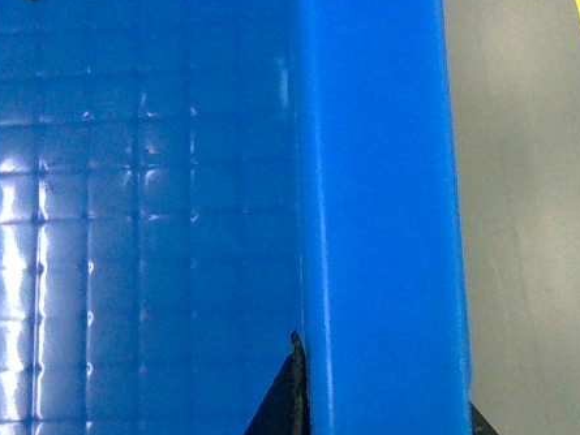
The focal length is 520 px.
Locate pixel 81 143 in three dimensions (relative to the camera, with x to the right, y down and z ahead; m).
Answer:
(-0.088, -0.031, 0.224)

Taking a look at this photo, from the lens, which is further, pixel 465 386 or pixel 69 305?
pixel 69 305

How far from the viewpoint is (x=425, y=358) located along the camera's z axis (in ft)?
0.199

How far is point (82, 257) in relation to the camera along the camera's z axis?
0.696 feet

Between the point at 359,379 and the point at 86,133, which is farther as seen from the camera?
the point at 86,133

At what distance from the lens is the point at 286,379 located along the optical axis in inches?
2.79

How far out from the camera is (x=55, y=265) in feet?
0.696

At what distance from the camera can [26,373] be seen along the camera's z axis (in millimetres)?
204

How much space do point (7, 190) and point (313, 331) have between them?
199mm

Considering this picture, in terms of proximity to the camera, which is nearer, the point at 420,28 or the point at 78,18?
the point at 420,28

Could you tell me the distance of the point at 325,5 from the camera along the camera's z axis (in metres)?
0.067

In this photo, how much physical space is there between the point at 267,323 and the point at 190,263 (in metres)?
0.040

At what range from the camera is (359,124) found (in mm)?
65

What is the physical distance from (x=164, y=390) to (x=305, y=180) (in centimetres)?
16.7

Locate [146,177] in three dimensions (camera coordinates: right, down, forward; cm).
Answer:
(-5.9, -1.6, 21.9)

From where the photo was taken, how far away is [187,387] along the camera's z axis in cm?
20.6

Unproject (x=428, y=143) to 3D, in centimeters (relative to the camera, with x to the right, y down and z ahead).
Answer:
(1.7, -0.9, 6.4)

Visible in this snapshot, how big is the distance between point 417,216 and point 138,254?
170mm

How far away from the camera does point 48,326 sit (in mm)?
207

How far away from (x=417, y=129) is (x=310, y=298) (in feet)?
0.082
